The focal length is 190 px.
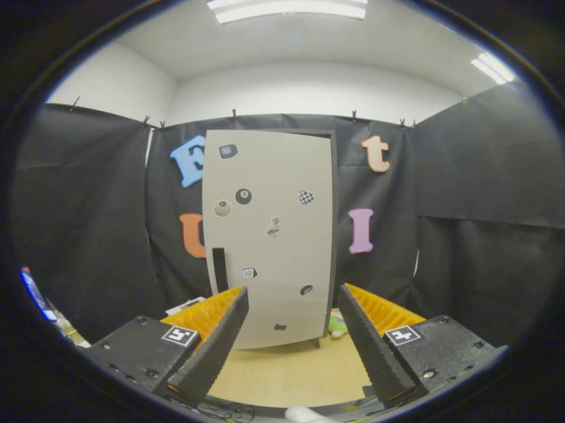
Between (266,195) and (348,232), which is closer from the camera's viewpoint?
(266,195)

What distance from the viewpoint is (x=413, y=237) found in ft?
3.383

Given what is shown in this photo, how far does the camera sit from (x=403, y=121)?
3.386ft

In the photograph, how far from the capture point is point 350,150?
1.062m

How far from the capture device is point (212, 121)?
1032mm

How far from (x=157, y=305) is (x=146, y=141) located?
4.053ft

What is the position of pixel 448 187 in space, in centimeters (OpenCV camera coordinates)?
(90.3, -16.7, 76.2)

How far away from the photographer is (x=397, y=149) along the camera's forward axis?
1.039 metres

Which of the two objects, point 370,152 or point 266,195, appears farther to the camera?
point 370,152

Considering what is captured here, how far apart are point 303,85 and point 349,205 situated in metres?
1.039

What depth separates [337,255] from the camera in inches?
41.92

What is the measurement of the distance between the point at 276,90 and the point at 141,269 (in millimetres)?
1598

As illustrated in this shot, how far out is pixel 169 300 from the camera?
98.8 cm

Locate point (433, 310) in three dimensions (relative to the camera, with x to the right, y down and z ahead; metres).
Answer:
(0.953, 0.707, 0.773)

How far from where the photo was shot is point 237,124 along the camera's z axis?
105.3 centimetres

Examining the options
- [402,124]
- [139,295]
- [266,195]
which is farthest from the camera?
[402,124]

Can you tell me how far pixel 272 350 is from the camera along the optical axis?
607 mm

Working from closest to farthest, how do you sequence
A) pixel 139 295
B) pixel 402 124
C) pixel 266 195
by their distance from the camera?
1. pixel 266 195
2. pixel 139 295
3. pixel 402 124

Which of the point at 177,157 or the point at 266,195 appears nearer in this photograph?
the point at 266,195

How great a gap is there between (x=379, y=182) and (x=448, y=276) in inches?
31.00

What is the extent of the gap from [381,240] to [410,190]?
16.60 inches

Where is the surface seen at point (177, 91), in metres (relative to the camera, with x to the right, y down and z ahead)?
(-0.898, -1.184, 1.140)

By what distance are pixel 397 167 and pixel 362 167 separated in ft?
0.825
